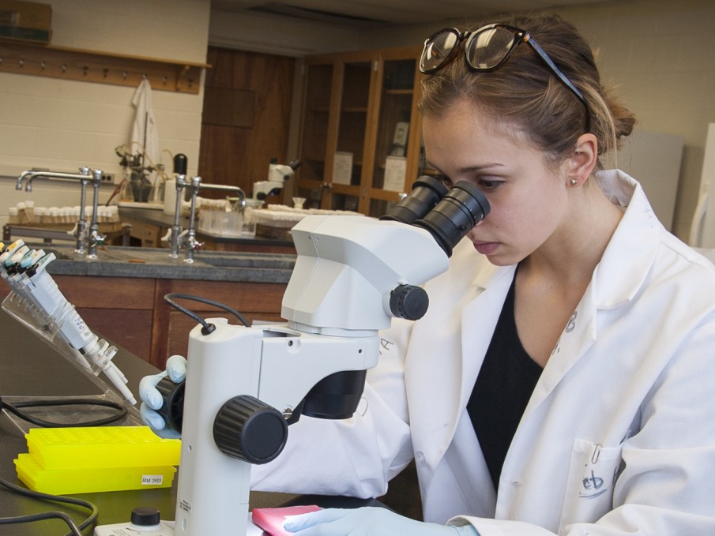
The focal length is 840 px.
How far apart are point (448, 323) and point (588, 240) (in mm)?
287

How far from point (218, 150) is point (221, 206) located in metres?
2.89

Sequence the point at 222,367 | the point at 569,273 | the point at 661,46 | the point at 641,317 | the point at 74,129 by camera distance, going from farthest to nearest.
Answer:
the point at 74,129 → the point at 661,46 → the point at 569,273 → the point at 641,317 → the point at 222,367

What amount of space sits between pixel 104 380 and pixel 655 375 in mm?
968

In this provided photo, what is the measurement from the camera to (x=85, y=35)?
6186mm

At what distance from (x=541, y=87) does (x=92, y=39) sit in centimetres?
562

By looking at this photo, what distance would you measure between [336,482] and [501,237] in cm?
45

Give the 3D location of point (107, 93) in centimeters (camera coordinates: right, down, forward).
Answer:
(-190, -133, 635)

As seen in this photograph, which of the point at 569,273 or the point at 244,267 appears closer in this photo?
the point at 569,273

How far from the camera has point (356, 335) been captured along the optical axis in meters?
0.91

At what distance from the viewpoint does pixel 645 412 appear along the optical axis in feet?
3.71

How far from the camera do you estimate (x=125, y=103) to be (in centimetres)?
642

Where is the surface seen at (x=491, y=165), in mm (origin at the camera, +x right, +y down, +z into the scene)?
(191, -147, 1202)

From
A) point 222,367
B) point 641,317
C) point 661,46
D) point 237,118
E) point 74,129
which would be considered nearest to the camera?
point 222,367

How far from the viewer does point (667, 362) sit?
3.66 ft

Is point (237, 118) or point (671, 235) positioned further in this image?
point (237, 118)

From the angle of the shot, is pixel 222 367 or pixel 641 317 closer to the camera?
pixel 222 367

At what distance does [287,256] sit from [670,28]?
301 centimetres

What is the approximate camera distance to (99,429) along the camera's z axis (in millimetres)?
1204

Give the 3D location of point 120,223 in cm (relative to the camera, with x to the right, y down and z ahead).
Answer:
(-134, -25, 474)

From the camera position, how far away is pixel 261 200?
200 inches

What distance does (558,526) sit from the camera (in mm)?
1208

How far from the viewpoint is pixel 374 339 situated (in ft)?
3.04
